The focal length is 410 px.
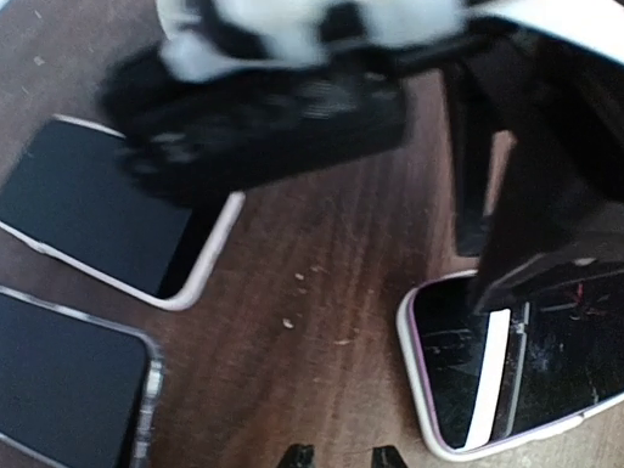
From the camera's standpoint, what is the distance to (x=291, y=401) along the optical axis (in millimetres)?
161

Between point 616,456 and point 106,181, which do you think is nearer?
point 616,456

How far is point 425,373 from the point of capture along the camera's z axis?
0.504 feet

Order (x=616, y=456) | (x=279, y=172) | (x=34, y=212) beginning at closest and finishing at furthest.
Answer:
(x=279, y=172) → (x=616, y=456) → (x=34, y=212)

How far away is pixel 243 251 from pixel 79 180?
102 millimetres

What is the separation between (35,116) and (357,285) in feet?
0.811

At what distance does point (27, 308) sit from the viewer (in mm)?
172

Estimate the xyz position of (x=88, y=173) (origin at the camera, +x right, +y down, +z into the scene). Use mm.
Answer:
(-121, -34, 198)

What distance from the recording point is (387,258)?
7.22 inches

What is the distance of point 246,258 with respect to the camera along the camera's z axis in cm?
18.7

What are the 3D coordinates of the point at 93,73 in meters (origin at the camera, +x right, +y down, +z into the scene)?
(-0.156, -0.114, 0.248)

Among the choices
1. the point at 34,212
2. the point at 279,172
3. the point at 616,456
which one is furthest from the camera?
the point at 34,212

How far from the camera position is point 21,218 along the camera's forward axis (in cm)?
19.1

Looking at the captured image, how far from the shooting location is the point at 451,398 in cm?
14.8

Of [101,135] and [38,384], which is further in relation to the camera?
[101,135]

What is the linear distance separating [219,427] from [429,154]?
166mm

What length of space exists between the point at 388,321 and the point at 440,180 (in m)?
0.077

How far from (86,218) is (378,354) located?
0.513 ft

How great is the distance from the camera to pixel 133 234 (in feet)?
0.602

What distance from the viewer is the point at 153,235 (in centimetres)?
18.3

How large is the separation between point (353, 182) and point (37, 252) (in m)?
0.178

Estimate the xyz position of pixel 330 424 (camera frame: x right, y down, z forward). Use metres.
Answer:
(0.007, 0.079, 0.156)

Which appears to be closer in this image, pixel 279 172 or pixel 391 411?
pixel 279 172
